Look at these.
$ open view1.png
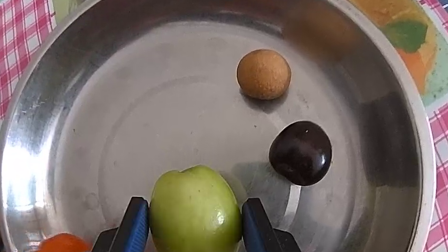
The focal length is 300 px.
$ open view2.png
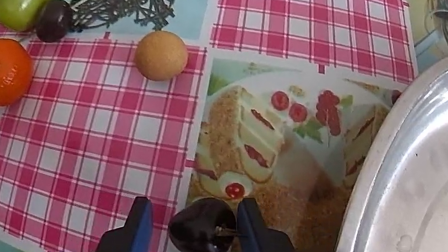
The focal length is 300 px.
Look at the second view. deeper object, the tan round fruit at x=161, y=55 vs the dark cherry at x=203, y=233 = tan round fruit
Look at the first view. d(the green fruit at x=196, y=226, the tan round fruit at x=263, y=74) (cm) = 7.7
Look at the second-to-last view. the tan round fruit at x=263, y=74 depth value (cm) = 13.9
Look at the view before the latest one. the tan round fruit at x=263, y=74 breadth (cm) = 2.8
